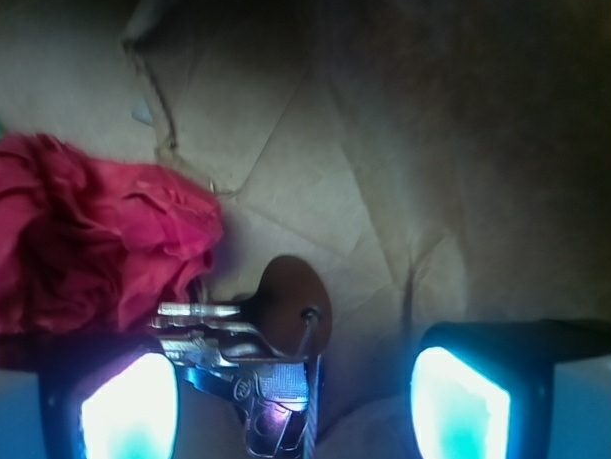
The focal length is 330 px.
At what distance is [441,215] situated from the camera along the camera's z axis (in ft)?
0.346

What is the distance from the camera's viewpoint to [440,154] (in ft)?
0.344

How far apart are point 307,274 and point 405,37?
7.5cm

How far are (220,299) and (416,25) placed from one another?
0.319 feet

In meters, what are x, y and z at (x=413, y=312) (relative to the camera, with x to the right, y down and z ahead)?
(0.035, 0.027, 0.106)

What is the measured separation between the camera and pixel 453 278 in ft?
0.342

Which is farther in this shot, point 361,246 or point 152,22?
point 361,246

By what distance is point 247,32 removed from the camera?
10.2cm

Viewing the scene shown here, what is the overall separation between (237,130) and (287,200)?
0.026 metres

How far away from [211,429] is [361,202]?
84mm

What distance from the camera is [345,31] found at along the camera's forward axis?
101 mm

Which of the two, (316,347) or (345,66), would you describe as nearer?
(316,347)

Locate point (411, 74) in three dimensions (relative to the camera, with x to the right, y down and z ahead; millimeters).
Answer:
(32, -46, 99)

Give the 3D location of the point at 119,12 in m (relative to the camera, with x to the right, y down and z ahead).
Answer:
(-0.056, -0.066, 0.093)

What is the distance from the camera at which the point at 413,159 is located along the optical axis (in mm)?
105

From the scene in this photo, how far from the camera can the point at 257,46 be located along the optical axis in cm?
10.3

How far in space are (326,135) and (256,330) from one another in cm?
6.5

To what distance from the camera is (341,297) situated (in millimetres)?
106

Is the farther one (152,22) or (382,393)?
(382,393)

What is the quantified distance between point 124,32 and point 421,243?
112 millimetres

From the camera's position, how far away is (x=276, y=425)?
0.089m
